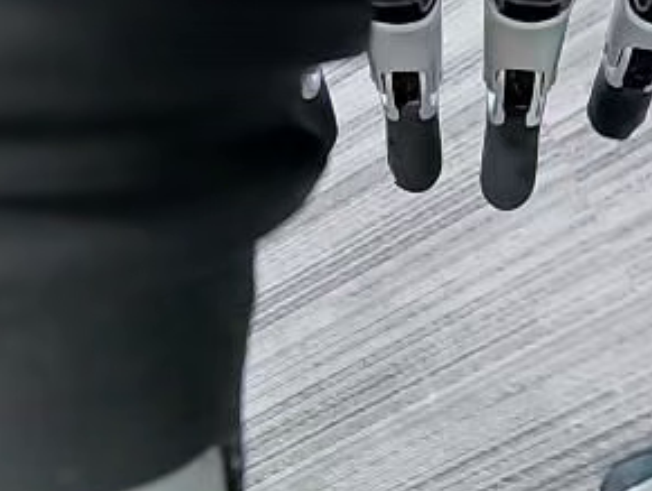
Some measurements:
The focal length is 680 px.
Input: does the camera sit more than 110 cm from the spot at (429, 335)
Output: no
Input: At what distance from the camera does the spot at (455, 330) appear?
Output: I'd say 58.0 cm.
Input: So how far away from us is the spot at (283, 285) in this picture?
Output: The depth is 67.7 cm.
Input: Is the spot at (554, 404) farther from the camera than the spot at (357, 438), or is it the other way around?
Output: My answer is the spot at (357, 438).
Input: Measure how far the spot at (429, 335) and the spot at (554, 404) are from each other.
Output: 12.4 cm
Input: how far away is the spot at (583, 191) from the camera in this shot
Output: Approximately 54.5 cm.
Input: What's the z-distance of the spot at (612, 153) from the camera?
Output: The camera is 53.8 cm from the spot at (612, 153).
